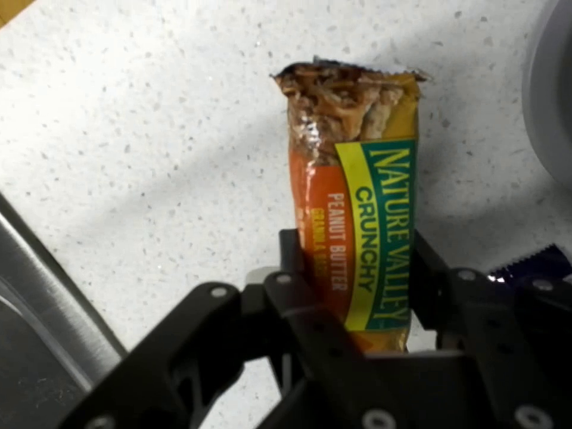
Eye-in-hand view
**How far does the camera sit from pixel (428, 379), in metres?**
0.09 m

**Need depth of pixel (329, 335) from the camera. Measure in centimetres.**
9 cm

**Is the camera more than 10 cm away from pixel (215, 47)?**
yes

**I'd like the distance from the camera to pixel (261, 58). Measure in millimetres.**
183 mm

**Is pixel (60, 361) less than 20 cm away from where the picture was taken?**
no

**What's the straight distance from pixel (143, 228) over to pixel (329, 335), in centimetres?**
15 cm

